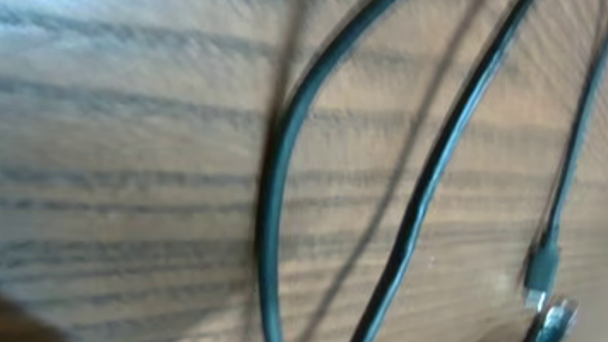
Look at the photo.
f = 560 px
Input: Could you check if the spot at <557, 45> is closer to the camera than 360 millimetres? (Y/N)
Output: Y
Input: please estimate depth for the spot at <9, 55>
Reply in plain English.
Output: I'd estimate 69 millimetres.
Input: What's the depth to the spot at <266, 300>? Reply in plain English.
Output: Around 122 millimetres.
